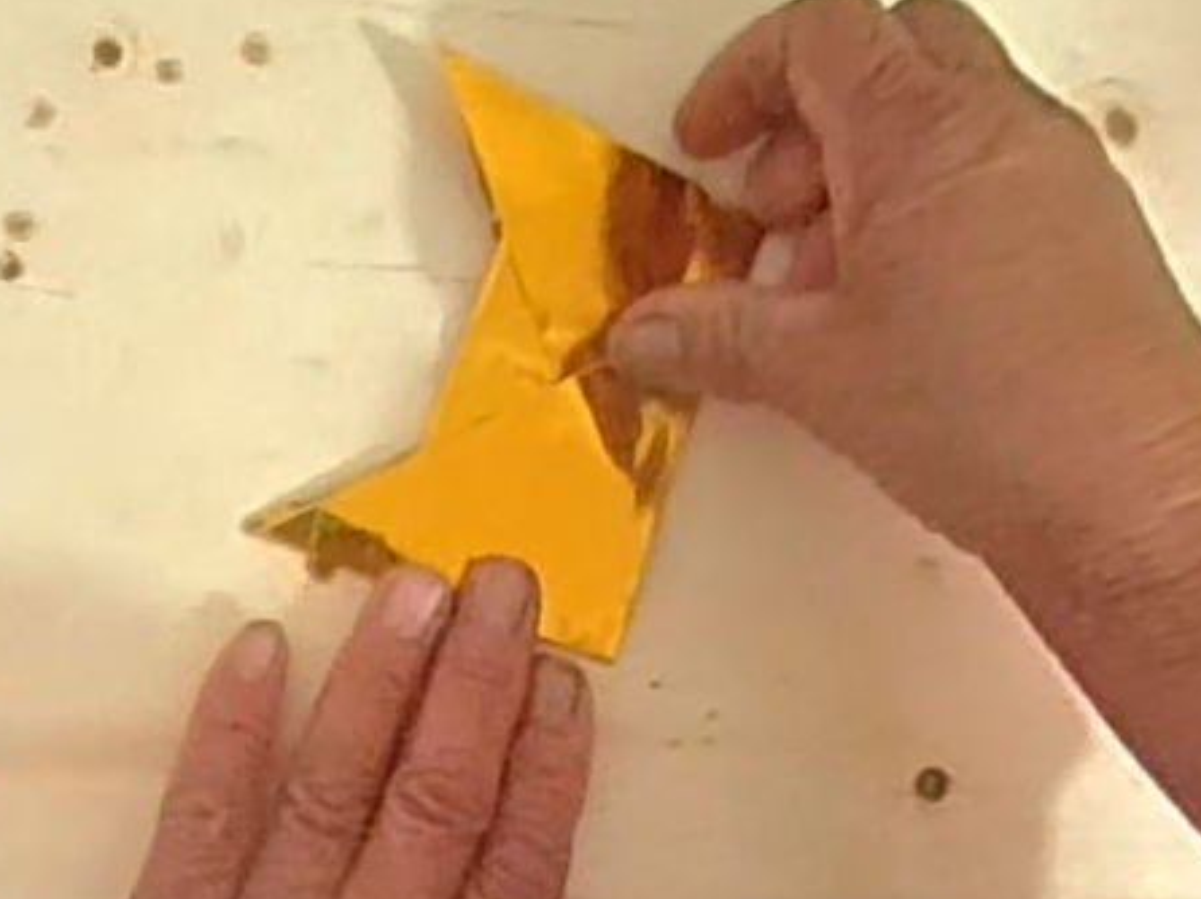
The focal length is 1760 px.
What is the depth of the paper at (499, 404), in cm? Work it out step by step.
Edges: (523, 85), (320, 564)
Real size ≈ 10.4 cm
Apparent size = √((523 − 320)² + (564 − 85)²) = 520 px
Distance = focal length × real size ÷ apparent size = 1760 × 10.4 ÷ 520 = 35.2 cm
